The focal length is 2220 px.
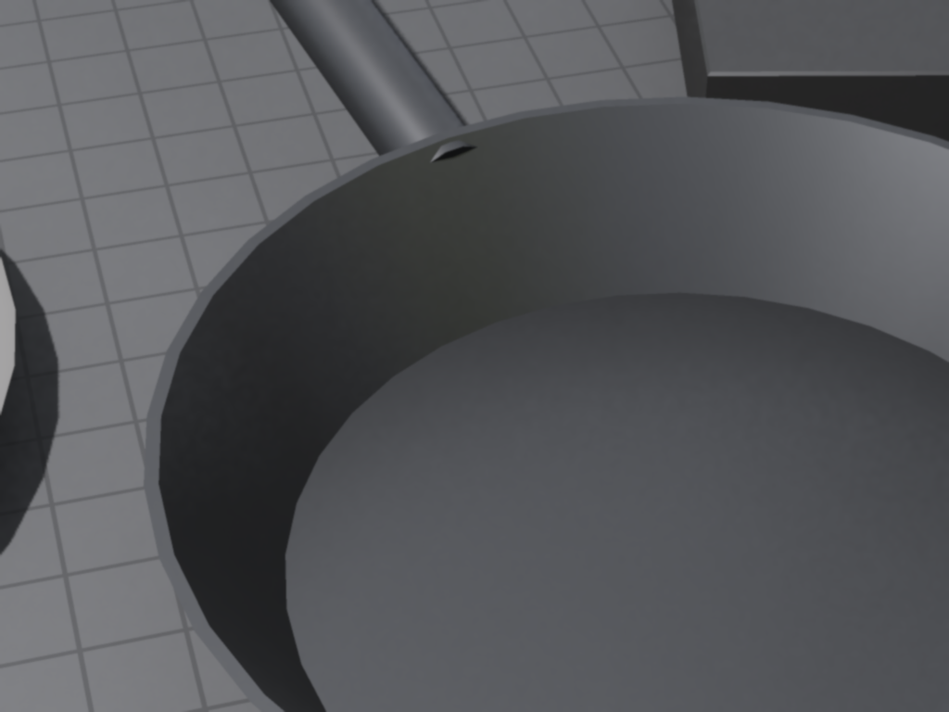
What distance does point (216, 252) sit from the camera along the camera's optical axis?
578 mm

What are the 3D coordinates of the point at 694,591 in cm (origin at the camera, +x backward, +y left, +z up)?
(-48.3, -4.8, -5.1)

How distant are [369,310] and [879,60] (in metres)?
0.16

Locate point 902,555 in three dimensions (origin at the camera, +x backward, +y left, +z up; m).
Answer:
(-0.491, -0.095, -0.044)

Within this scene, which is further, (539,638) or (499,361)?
(499,361)

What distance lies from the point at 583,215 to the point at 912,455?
0.335 feet

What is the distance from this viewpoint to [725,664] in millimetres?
467

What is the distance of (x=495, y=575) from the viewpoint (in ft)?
1.59

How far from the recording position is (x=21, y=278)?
56.9cm

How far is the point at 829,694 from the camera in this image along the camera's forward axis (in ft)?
1.51

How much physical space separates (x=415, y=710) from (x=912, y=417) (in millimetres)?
147

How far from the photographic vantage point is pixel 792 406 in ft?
1.73

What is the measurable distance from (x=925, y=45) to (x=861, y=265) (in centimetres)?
8.0

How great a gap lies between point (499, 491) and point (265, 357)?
0.06m

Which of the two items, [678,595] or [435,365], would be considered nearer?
[678,595]

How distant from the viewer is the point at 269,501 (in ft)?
1.61

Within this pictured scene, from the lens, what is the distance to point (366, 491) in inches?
19.89

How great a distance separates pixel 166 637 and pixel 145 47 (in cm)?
23.3

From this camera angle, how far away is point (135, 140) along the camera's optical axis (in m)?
0.62

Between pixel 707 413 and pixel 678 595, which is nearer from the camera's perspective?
pixel 678 595

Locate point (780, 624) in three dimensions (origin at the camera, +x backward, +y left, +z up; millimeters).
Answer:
(-476, -66, -57)
